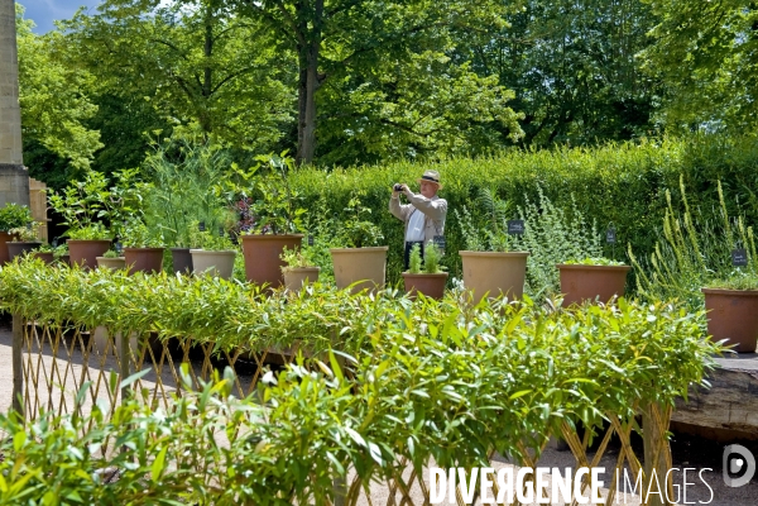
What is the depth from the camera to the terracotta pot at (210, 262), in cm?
620.7
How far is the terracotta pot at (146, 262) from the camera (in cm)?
676.2
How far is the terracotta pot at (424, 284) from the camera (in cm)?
504.3
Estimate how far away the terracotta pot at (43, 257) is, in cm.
871.1
